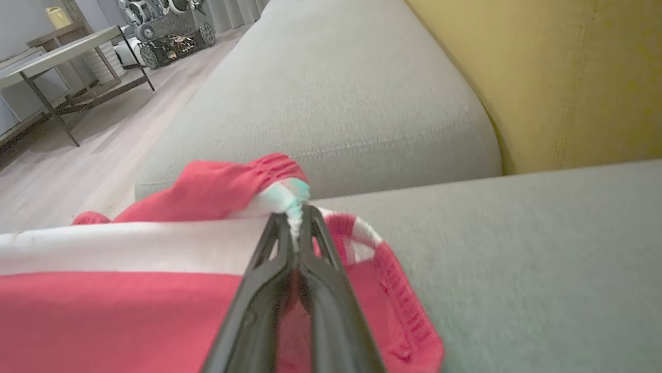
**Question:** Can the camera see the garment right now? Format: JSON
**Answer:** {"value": true}

